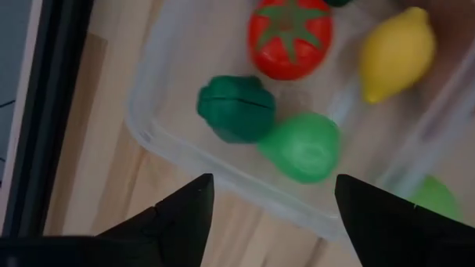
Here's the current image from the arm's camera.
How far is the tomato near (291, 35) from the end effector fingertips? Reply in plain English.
The gap is 3 inches.
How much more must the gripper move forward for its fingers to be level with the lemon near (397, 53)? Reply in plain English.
About 3 inches.
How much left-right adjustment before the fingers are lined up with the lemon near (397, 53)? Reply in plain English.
That's 3 inches right.
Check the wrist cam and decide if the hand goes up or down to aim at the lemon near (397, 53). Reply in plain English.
Up, toward the lemon near (397, 53).
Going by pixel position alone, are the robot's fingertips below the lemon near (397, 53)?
Yes.
